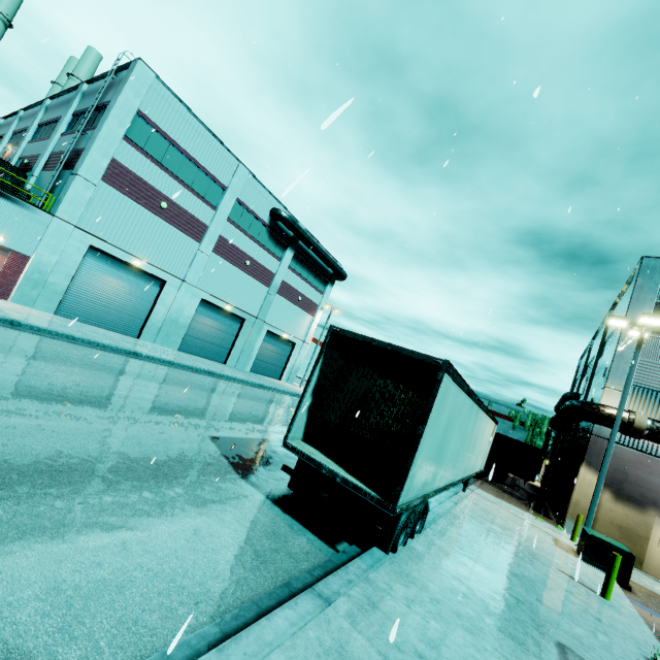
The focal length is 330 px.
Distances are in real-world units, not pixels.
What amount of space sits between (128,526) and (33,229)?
62.6ft

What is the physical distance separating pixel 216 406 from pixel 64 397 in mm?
5901

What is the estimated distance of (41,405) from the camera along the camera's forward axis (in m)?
7.25

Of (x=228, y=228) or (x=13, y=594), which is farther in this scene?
(x=228, y=228)

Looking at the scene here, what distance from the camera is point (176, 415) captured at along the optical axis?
411 inches

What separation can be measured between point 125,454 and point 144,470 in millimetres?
684

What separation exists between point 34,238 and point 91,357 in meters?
8.84

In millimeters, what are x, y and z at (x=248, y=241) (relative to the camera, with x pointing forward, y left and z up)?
(27641, 6867, 7385)

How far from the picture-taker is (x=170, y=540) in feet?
15.4

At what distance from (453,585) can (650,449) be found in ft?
52.3

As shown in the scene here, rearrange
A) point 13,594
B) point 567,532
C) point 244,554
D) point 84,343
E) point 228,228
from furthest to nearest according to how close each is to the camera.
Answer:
point 228,228 > point 567,532 > point 84,343 > point 244,554 > point 13,594

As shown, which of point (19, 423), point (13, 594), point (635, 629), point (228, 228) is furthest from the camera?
point (228, 228)

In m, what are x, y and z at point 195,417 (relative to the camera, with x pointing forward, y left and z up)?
(11.02, 4.49, -2.91)

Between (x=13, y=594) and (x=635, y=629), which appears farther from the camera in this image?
(x=635, y=629)

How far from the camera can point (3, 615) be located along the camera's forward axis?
2910 millimetres

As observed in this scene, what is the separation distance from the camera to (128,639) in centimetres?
313

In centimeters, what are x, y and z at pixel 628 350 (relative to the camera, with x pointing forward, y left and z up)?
(1692, -1531, -103)

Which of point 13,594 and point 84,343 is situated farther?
point 84,343

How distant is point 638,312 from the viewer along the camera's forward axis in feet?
56.4

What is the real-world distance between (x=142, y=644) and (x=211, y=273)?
24846 millimetres

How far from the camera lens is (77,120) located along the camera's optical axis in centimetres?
2205

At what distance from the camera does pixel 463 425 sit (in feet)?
30.1

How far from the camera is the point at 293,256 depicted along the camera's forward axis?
3256 cm
